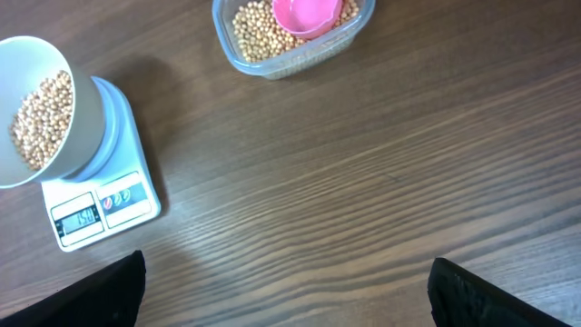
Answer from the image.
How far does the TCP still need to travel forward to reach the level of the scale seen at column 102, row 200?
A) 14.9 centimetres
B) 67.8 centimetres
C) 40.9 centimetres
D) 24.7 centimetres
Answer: D)
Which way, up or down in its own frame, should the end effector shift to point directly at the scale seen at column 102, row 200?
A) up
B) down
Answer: B)
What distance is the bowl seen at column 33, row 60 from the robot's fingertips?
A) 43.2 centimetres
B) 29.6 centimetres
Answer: A)
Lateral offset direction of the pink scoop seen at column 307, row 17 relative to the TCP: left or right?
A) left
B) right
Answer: B)
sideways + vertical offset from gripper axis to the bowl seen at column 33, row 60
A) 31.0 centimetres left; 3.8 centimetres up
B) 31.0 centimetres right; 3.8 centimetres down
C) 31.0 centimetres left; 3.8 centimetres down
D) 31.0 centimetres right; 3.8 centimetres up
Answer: A)
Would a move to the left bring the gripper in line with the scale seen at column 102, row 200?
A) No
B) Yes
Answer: B)
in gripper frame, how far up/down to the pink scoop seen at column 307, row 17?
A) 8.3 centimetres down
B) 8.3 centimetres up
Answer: B)
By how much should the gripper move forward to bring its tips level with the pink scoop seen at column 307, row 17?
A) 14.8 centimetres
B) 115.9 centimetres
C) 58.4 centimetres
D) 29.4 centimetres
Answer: D)
